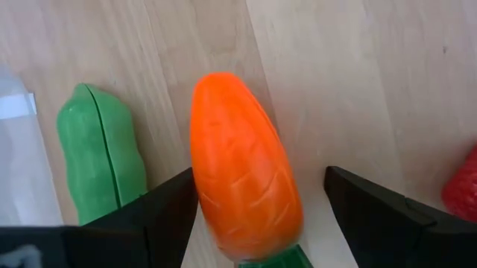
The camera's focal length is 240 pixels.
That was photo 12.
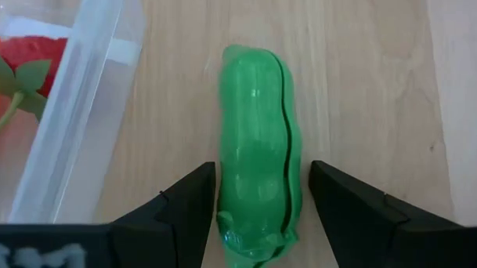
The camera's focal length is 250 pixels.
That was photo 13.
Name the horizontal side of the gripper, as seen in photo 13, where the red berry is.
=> Left
